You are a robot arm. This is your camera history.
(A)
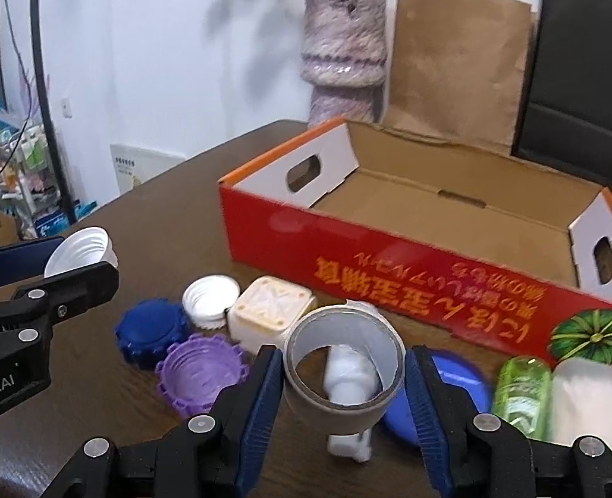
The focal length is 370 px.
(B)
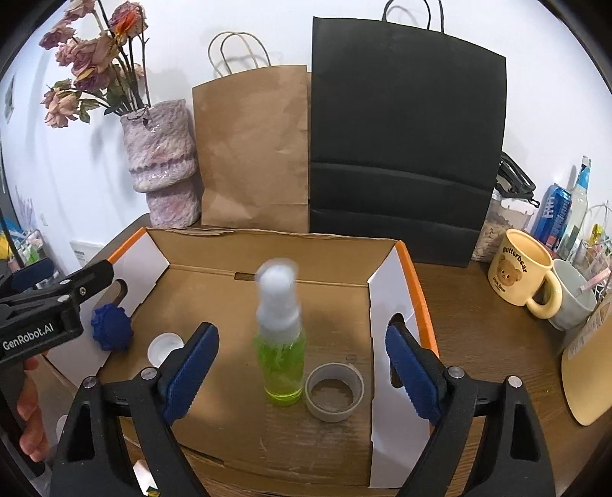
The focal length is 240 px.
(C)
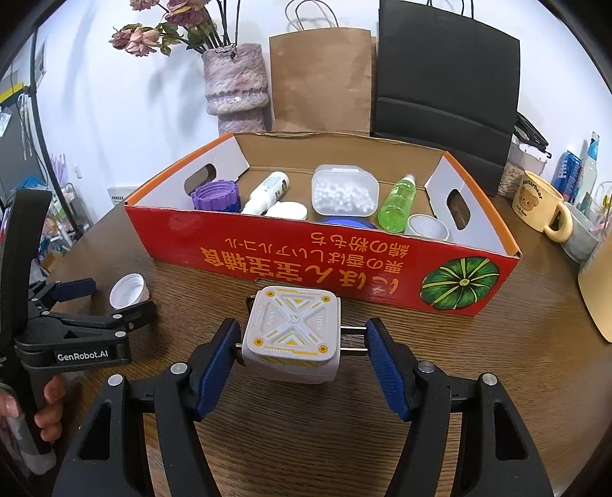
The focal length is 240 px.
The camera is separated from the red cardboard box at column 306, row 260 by 155 mm.
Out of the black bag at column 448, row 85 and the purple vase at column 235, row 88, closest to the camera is the black bag.
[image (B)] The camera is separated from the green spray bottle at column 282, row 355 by 118 mm.
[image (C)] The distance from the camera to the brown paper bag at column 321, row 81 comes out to 336 mm.
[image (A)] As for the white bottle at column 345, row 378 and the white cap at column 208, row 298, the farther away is the white cap.
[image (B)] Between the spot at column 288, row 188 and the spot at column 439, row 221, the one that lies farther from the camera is the spot at column 288, row 188.
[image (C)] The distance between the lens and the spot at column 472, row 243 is 166 mm.
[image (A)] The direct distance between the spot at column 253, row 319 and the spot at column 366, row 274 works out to 81 mm.
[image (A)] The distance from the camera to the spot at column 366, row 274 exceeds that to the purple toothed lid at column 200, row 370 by 43 mm.
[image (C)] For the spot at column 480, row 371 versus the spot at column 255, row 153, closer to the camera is the spot at column 480, row 371.
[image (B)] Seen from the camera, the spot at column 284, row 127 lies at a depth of 292 mm.
